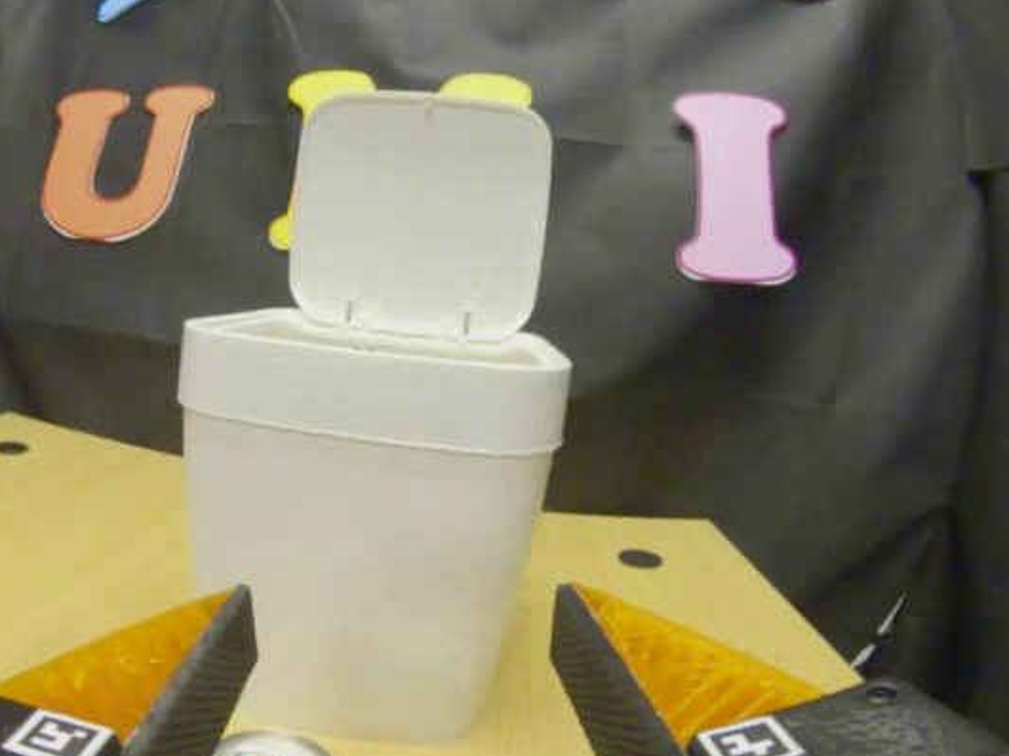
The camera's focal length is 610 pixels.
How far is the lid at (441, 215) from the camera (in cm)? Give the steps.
Actual span ≈ 19.4 cm
Edges: (294, 200), (545, 227)
Span in the image = √((545 - 294)² + (227 - 200)²) = 252 px
Distance = focal length × actual span / span in the image = 610 × 19.4 / 252 = 47.0 cm
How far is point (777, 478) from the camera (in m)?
0.713
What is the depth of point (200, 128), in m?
0.866
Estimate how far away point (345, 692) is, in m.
0.297
